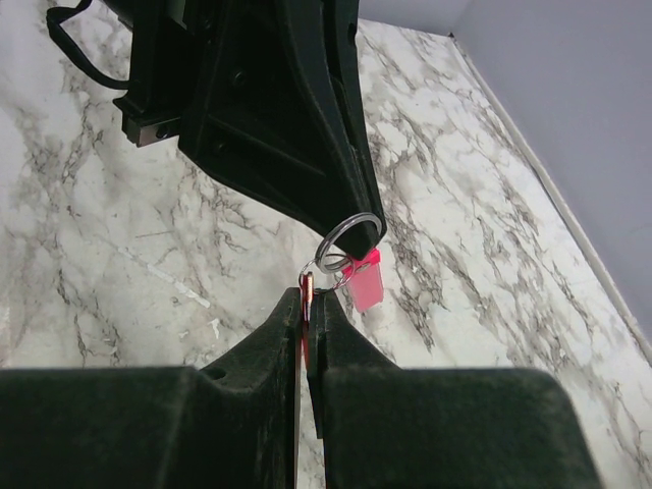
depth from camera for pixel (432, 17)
77.0 cm
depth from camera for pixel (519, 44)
68.6 cm
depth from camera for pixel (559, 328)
48.4 cm
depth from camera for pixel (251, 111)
15.1 cm
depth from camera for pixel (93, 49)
43.0 cm
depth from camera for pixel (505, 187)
58.5 cm
